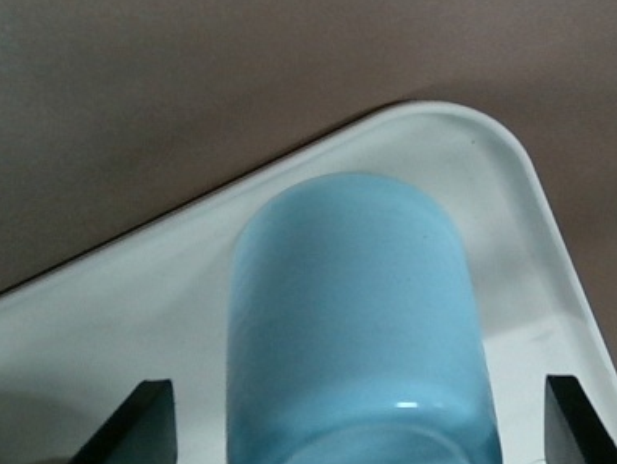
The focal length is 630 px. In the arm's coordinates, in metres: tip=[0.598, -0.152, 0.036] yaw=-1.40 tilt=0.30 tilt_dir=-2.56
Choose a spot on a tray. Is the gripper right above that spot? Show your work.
Tray: at (4, 388)
Going straight down, the gripper lands at: (353, 293)
Error right in the picture ≈ -0.114 m
Error up in the picture ≈ -0.023 m
Picture right, in the arm's axes = (cos(yaw), sin(yaw)) = (cos(-1.40), sin(-1.40)) = (0.170, -0.985)
Picture up, in the arm's axes = (-sin(yaw), cos(yaw)) = (0.985, 0.170)
Move = error right · picture right + error up · picture up = -0.114 · (0.170, -0.985) + (-0.023) · (0.985, 0.170) = (-0.042, 0.108) m
New position = tip + move = (0.598, -0.152) + (-0.042, 0.108) = (0.556, -0.044) m
Distance to move = √((-0.042)² + 0.108²) = 0.116 m
Lined up (within 0.02 m)? 0.116 ≥ 0.02, so no
